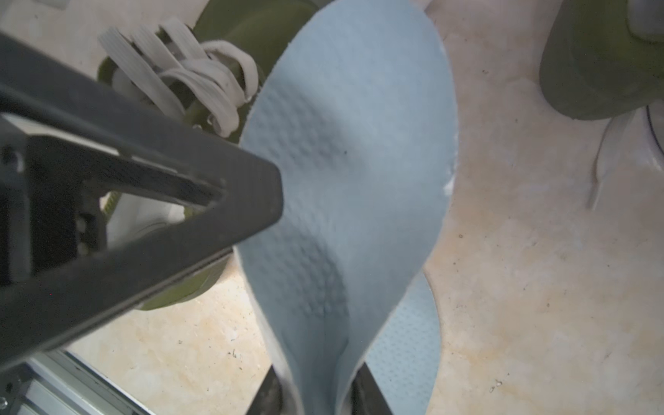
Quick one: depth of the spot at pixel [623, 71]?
Approx. 6.0 in.

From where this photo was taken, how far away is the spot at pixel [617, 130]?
Approx. 7.7 in.

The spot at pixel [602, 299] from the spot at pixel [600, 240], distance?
Approx. 1.6 in.

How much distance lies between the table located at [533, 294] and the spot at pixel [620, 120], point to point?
Approx. 5.1 in.

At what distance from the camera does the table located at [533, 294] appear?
Approx. 8.0 in.

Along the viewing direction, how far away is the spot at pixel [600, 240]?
Approx. 7.8 in.

